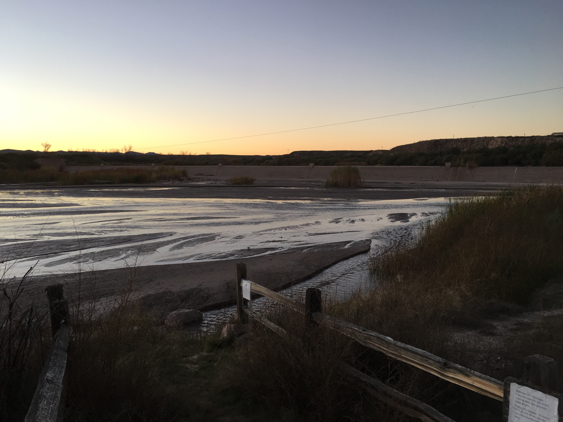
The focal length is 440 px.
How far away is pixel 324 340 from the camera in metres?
3.99

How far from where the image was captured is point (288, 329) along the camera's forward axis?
4559 mm

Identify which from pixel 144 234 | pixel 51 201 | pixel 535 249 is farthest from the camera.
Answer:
pixel 51 201

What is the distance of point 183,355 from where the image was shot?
18.2ft

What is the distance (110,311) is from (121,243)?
24.7 ft

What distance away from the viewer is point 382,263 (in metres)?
9.91

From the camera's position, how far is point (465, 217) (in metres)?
11.5

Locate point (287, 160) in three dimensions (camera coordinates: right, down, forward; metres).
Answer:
(1.14, -9.06, 78.62)

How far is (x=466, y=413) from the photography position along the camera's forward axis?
395 centimetres

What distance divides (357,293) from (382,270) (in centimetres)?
229

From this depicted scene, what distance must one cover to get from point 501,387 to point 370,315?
2477 millimetres

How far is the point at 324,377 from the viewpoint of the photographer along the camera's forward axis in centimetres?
377

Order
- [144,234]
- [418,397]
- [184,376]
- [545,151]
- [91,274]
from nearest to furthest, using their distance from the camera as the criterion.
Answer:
1. [418,397]
2. [184,376]
3. [91,274]
4. [144,234]
5. [545,151]

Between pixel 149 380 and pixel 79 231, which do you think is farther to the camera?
pixel 79 231

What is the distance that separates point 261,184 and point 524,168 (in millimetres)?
22160

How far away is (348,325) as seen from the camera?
4047 mm

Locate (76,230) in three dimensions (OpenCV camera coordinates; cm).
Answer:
(-651, 62, 1392)

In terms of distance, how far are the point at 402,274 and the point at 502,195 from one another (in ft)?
19.0

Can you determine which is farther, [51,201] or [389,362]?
[51,201]

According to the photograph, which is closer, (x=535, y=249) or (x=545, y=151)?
(x=535, y=249)

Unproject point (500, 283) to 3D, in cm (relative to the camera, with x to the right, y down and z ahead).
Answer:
(373, 123, 745)

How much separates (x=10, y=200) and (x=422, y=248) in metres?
24.1

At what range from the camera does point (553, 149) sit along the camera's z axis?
46.9 meters
